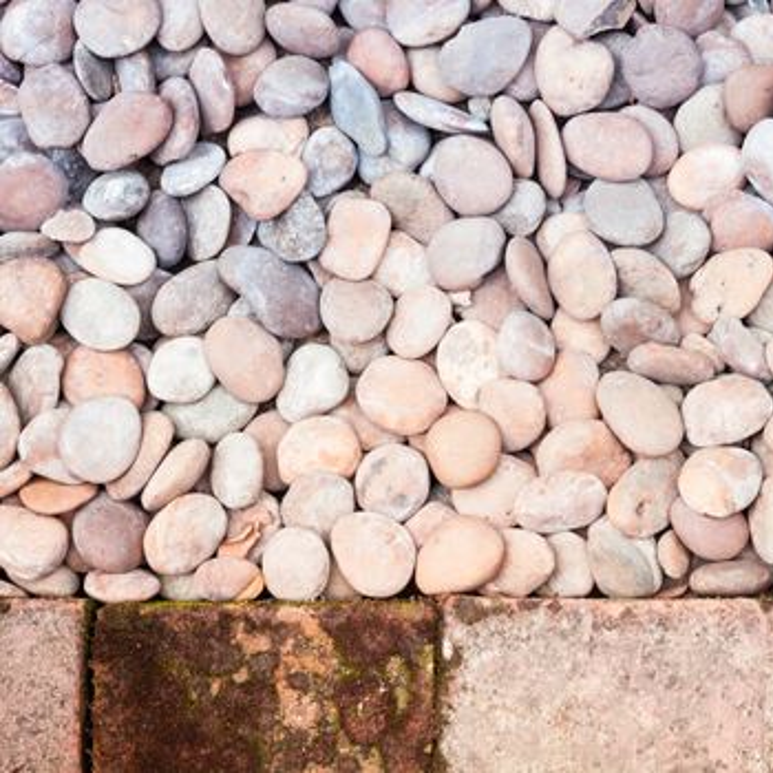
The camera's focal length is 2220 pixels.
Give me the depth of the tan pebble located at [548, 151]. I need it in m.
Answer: approx. 0.666 metres
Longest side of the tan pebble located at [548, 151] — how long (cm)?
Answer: approx. 3.0 centimetres
